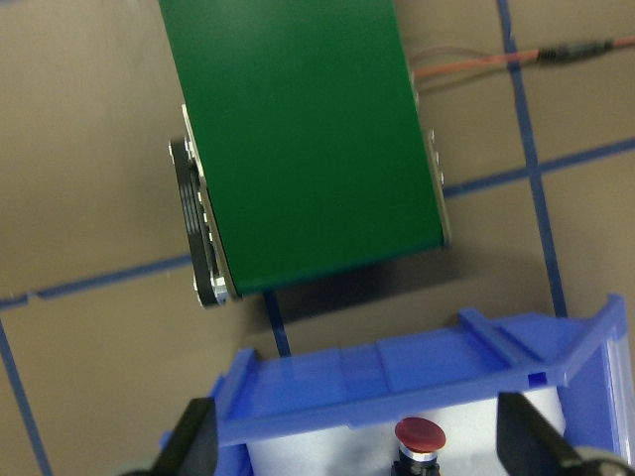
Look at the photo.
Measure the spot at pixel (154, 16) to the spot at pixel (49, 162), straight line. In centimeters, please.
14.9 centimetres
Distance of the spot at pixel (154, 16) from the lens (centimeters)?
37.2 centimetres
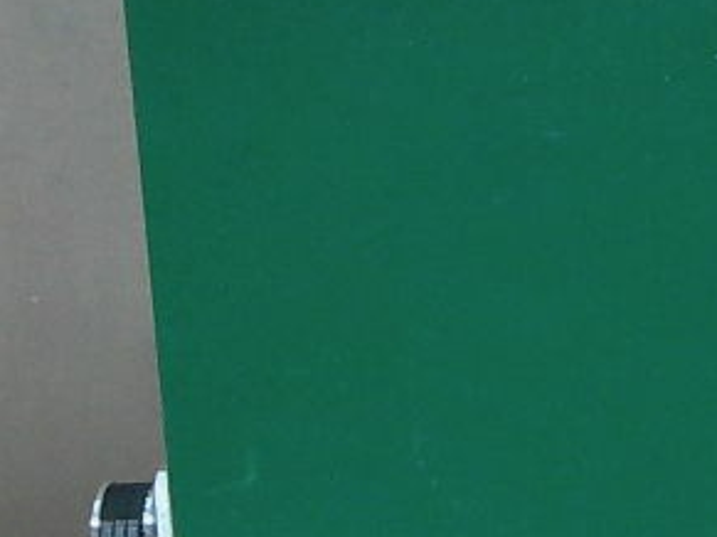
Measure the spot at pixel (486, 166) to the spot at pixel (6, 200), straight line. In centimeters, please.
14.6 centimetres
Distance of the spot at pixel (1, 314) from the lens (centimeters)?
31.7 centimetres
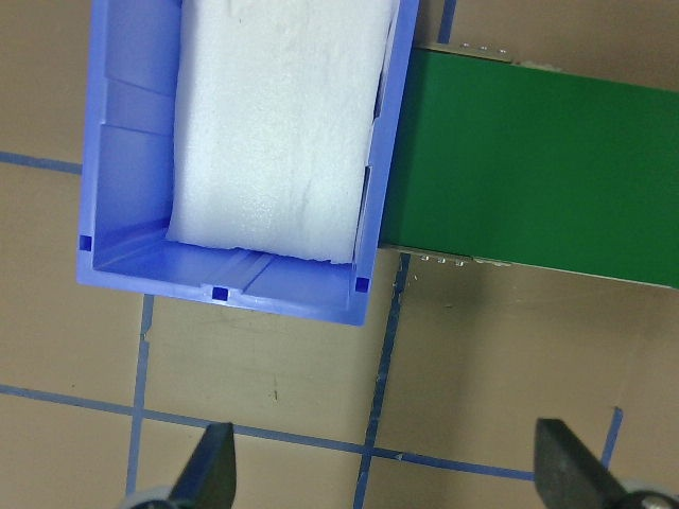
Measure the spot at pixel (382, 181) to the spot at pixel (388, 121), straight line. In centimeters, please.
3.8 centimetres
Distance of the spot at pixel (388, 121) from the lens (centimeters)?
31.0 centimetres
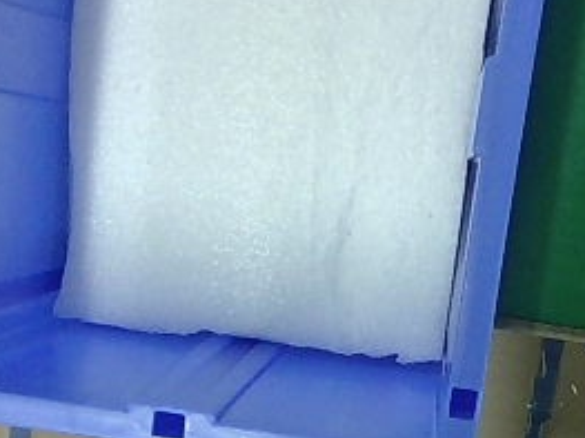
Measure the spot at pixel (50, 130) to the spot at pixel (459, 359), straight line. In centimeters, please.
20.6 centimetres
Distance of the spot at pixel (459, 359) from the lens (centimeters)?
32.6 centimetres
